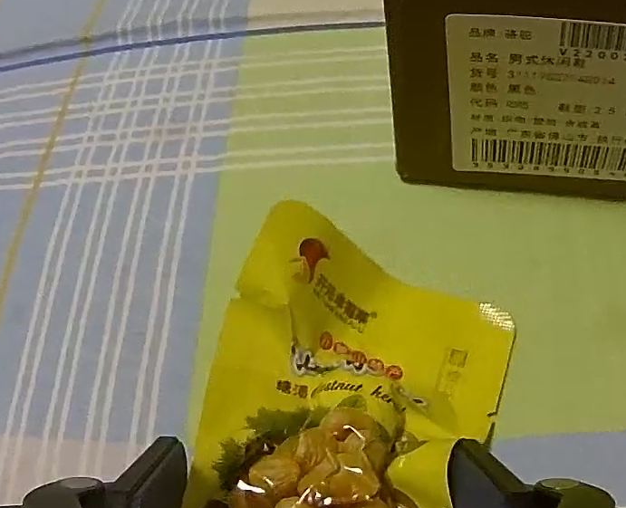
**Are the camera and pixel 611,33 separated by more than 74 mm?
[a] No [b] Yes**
b

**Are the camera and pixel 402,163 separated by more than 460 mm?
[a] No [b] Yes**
a

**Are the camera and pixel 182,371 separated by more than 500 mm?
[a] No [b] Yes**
a

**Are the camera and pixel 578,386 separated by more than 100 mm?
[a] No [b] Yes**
b

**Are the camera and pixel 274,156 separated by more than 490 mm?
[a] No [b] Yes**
a

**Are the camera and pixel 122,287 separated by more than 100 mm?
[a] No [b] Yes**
b

